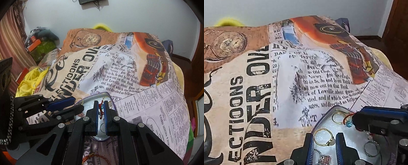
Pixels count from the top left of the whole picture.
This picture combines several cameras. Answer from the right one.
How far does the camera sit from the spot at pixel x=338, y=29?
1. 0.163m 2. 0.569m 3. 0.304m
2.

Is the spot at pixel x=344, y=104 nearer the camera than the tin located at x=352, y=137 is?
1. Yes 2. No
2.

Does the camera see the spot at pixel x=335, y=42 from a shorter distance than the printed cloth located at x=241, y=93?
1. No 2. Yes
1.

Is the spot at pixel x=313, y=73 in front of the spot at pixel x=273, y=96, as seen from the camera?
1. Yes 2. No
2.

